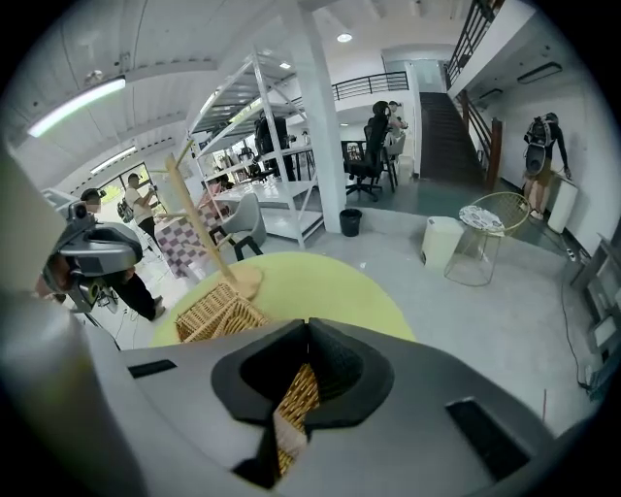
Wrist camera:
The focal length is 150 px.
nearer the camera, the spot at (384, 215) or the box near (218, 314) ... box near (218, 314)
more distant of the spot at (358, 240) / the spot at (267, 289) ... spot at (358, 240)
measured depth of the spot at (174, 223) (meters) ... 1.09
the spot at (416, 238) camera distance (meters) ... 1.38
excess range of the spot at (329, 236) relative to the spot at (281, 301) (meters) ... 1.47
real distance the box near (218, 314) to the spot at (416, 238) (meters) ... 1.79
